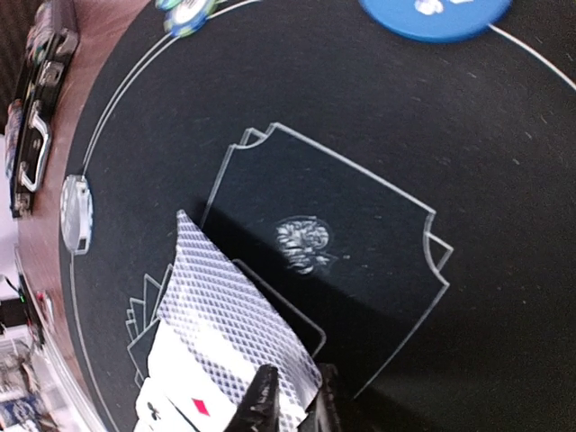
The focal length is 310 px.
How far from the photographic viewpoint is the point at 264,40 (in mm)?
101

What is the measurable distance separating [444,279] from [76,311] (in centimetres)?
29.9

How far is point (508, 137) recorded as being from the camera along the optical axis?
0.203 feet

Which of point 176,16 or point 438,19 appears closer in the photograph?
point 438,19

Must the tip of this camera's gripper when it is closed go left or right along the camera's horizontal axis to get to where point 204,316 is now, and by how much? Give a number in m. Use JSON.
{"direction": "left", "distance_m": 0.038}

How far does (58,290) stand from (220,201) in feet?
0.998

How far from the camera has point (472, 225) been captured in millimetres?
68

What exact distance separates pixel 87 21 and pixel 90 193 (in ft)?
0.671

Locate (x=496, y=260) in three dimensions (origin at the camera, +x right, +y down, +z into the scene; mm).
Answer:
(52, 12, 65)

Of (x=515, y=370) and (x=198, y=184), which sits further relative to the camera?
(x=198, y=184)

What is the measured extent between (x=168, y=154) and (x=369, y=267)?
10.2 cm

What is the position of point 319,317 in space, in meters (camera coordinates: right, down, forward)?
(0.009, 0.033, 0.093)

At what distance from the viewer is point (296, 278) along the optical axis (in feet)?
0.318

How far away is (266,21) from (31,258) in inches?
20.94

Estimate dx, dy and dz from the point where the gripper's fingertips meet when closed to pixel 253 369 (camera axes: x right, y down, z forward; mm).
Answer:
(-16, 5, 14)

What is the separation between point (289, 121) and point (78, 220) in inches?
7.07

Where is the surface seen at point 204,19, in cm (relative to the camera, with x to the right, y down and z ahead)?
(-4.0, -8.9, 11.7)

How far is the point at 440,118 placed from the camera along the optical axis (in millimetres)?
71

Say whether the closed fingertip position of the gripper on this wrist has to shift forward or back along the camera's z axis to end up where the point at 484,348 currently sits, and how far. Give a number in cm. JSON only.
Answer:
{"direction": "back", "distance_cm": 2.6}

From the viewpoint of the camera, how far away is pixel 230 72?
110 mm

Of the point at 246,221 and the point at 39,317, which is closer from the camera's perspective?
the point at 246,221

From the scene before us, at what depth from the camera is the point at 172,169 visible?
13.0 centimetres

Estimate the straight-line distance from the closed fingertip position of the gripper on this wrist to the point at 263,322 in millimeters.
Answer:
22

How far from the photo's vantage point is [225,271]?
0.352 feet

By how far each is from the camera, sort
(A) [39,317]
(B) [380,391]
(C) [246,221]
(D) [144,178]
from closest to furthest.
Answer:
(B) [380,391]
(C) [246,221]
(D) [144,178]
(A) [39,317]

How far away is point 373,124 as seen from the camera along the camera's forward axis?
0.267 ft

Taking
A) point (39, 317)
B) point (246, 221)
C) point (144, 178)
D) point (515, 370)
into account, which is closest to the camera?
point (515, 370)
